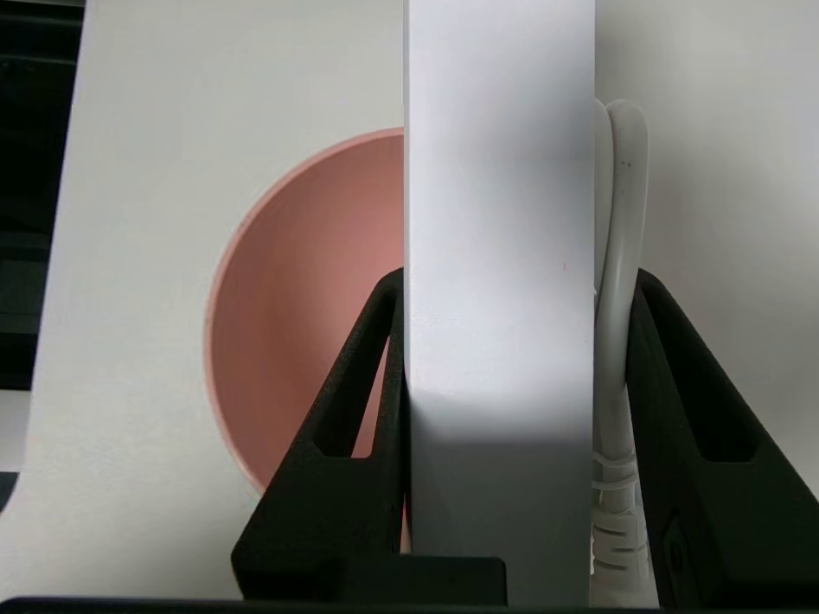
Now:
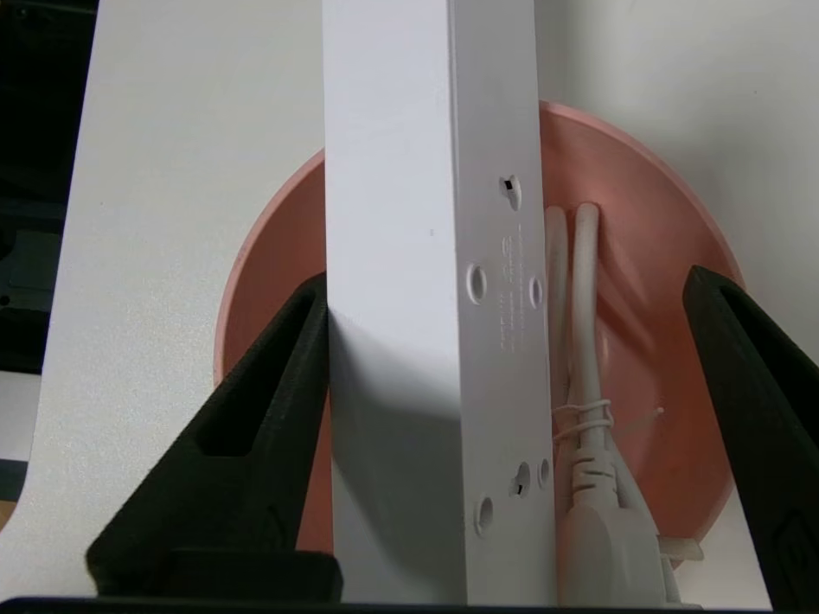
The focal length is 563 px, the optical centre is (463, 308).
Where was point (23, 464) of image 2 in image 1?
[11, 474]
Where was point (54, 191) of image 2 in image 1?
[39, 221]
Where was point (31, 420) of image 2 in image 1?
[20, 432]
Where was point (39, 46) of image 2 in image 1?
[21, 94]
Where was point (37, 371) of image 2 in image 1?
[26, 387]
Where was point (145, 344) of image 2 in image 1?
[129, 343]
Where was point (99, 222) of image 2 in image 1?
[85, 240]
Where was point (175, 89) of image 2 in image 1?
[151, 125]
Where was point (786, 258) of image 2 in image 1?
[674, 243]
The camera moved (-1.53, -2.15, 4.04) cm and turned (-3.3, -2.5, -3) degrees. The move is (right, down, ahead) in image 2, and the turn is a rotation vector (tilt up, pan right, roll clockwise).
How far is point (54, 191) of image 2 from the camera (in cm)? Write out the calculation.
Match in image 1: (39, 221)
Lens distortion: small
With the camera's turn undone = (39, 221) rotated by (3.3, 2.5, 3) degrees = (78, 170)
Shift in x = 78 - 54 = 24 px
Pixels from centre = 78 - 463 = -385 px
Depth = (focal length * move right - pixels from centre * move ahead) / shift = (563 * (-1.53) - (-385) * 4.04) / 24 = (-861.39 - (-1555.4)) / 24 = 694.01 / 24 = 28.9 cm
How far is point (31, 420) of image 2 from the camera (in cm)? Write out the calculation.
Match in image 1: (20, 432)
Lens distortion: small
With the camera's turn undone = (20, 432) rotated by (3.3, 2.5, 3) degrees = (58, 373)
Shift in y = 373 - 420 = -47 px
Pixels from centre = 373 - 308 = 65 px
Depth = (focal length * move down - pixels from centre * move ahead) / shift = (563 * (-2.15) - 65 * 4.04) / (-47) = (-1210.45 - 262.6) / (-47) = -1473.05 / (-47) = 31.3 cm
